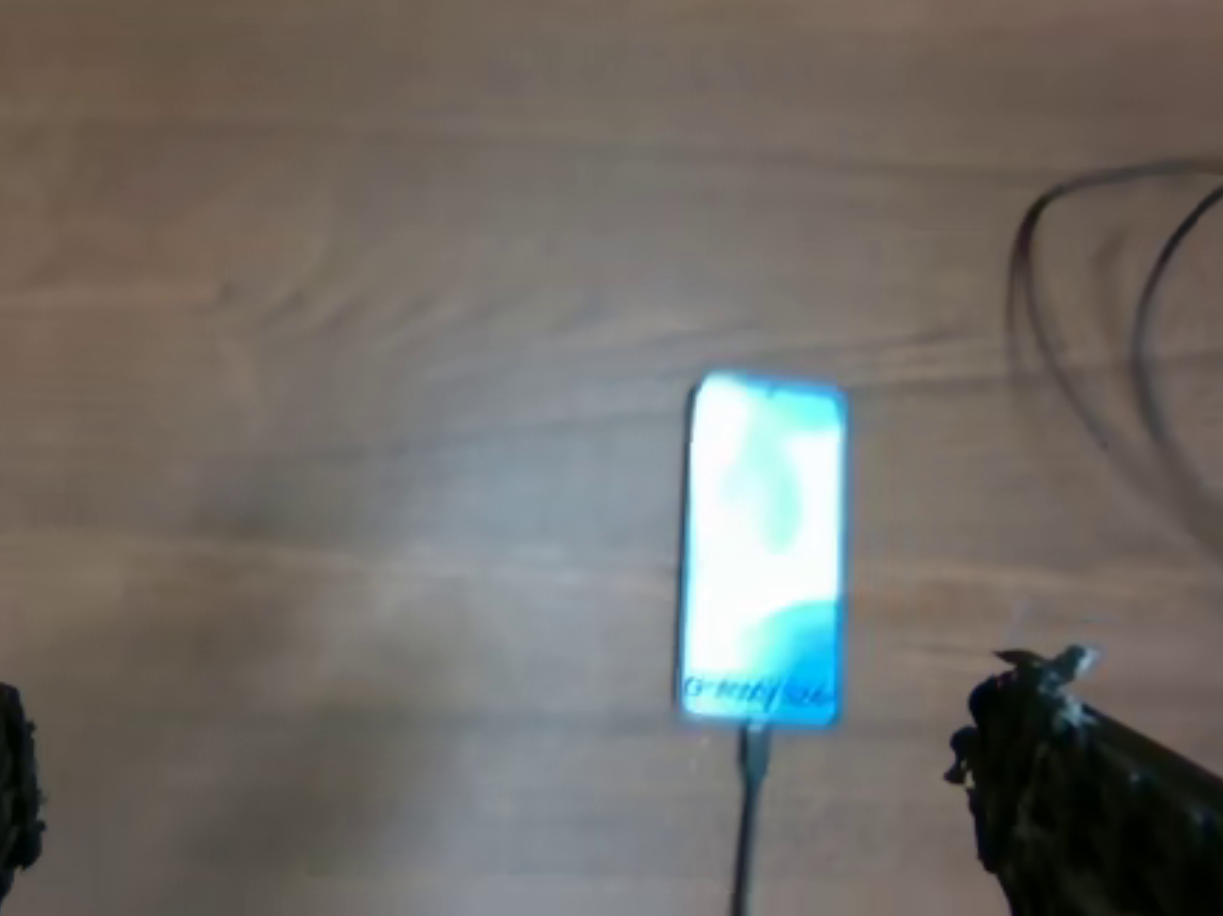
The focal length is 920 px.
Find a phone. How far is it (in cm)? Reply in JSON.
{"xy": [762, 629], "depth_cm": 42.0}
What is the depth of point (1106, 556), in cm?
45.2
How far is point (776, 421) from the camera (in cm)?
44.1
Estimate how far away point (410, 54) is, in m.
0.473
